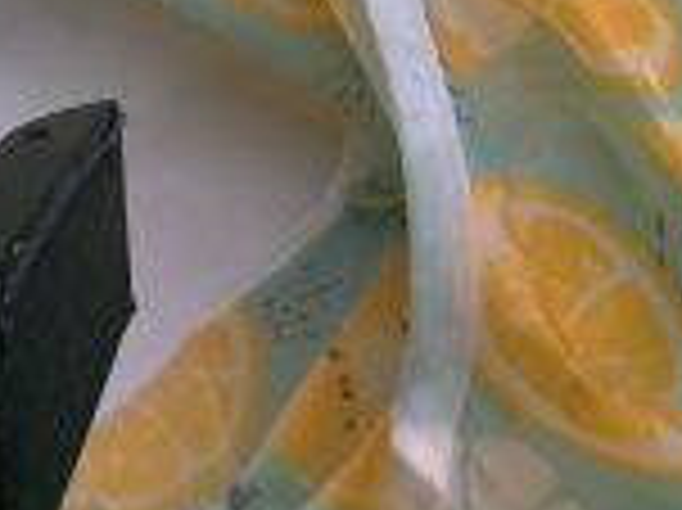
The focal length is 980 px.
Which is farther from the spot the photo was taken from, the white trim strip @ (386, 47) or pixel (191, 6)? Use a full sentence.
Comparing the white trim strip @ (386, 47) with pixel (191, 6), the object at greater depth is pixel (191, 6).

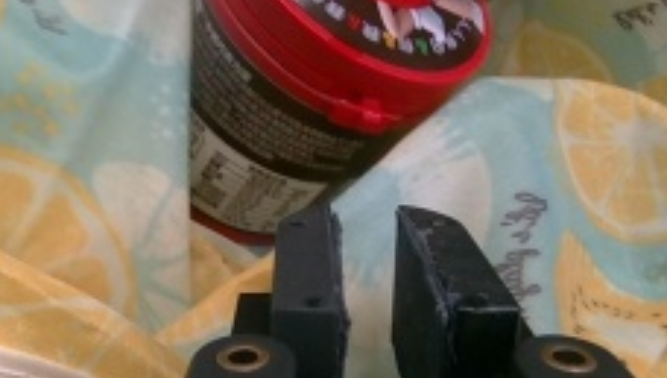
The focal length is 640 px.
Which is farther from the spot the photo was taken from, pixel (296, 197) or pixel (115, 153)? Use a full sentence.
Comparing pixel (296, 197) with pixel (115, 153), the object at greater depth is pixel (296, 197).

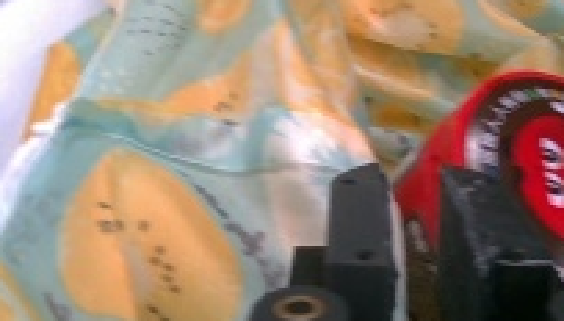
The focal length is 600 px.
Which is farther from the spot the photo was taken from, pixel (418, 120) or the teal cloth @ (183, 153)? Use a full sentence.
Comparing pixel (418, 120) with the teal cloth @ (183, 153), the object at greater depth is pixel (418, 120).

